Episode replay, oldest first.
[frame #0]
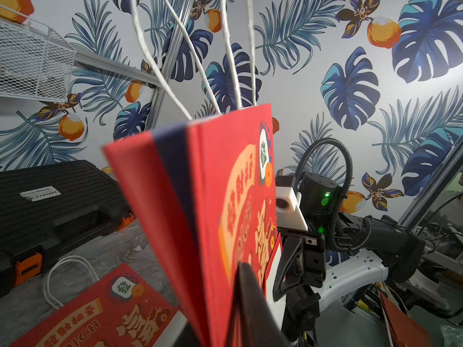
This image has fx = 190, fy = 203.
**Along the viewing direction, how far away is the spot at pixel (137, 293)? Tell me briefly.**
The spot at pixel (137, 293) sits about 445 mm away.

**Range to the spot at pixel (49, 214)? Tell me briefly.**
Depth: 436 mm.

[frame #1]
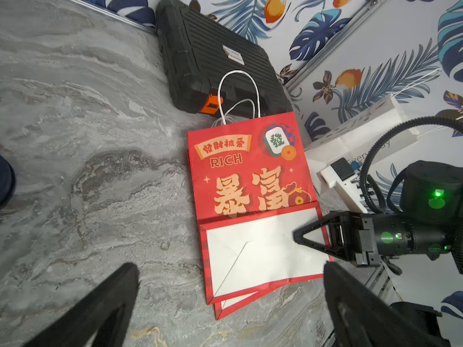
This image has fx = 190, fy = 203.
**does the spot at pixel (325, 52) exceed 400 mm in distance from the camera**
yep

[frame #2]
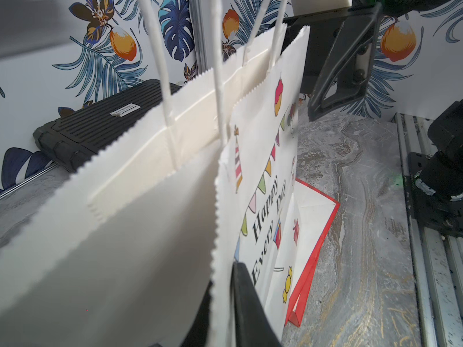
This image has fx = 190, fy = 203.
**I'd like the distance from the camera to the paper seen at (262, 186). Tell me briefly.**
Looks like 126 mm.

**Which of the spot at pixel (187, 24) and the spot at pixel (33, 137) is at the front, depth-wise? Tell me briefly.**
The spot at pixel (33, 137) is in front.

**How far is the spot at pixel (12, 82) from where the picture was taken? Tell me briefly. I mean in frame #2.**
Approximately 388 mm.

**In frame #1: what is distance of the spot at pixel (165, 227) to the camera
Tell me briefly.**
299 mm, roughly.

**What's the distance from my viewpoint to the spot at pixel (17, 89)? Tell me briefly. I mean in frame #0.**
Maybe 340 mm.

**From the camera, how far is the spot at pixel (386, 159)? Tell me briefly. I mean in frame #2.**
Roughly 451 mm.

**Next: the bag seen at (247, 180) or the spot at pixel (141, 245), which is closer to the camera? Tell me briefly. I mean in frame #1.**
It's the spot at pixel (141, 245).

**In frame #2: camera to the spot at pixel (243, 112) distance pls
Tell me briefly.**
I'd estimate 85 mm.

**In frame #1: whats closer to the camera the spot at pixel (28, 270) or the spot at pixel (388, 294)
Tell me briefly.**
That would be the spot at pixel (28, 270).

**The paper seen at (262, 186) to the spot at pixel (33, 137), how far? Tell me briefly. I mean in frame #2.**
Roughly 581 mm in a straight line.

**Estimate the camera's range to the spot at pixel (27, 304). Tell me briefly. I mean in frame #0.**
Approximately 356 mm.

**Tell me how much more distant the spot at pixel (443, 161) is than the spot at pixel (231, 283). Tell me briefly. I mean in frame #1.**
Depth difference is 244 mm.

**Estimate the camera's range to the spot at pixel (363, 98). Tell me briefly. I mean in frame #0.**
That's 628 mm.

